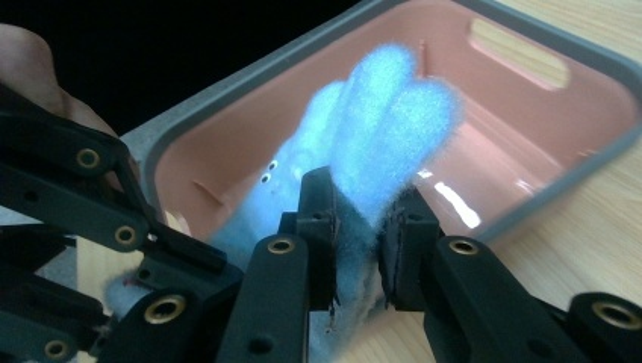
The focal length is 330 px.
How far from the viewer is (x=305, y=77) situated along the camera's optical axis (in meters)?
0.268

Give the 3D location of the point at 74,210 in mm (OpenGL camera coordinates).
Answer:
(-60, -7, -80)

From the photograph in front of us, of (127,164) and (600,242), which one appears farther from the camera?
(600,242)

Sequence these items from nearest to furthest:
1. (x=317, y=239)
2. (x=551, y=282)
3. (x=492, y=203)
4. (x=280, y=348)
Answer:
(x=280, y=348) → (x=317, y=239) → (x=551, y=282) → (x=492, y=203)

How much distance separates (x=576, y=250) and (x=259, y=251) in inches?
8.73

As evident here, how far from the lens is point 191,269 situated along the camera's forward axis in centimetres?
9.8

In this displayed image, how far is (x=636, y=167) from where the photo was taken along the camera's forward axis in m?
0.219

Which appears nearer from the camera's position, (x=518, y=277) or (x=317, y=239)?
(x=317, y=239)

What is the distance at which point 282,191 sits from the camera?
102mm

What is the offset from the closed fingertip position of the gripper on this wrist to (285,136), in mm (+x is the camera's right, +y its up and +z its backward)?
(-40, 50, -187)

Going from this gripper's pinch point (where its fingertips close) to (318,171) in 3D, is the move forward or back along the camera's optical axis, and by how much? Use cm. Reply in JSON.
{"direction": "back", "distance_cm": 1.9}

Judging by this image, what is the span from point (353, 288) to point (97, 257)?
312 millimetres

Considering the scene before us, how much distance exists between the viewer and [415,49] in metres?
0.294

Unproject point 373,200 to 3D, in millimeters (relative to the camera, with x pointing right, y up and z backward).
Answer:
(13, -5, -83)

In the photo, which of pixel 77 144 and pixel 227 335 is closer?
pixel 227 335

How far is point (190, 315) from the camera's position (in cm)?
5.3

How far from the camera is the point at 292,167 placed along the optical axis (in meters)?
0.102

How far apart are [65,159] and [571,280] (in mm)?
251

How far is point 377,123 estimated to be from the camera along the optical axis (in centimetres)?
8.3

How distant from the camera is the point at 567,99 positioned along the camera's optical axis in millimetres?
199

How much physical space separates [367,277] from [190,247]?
0.175 feet

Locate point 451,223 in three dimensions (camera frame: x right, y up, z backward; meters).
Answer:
(0.094, -0.029, -0.233)

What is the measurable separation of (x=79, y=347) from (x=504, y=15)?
27.3 cm

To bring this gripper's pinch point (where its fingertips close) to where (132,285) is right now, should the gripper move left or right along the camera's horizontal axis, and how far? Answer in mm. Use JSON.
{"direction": "left", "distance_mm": 63}

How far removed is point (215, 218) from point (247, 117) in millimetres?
94

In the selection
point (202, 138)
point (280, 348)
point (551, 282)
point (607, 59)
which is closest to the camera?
point (280, 348)

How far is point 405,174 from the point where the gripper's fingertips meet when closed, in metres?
0.037
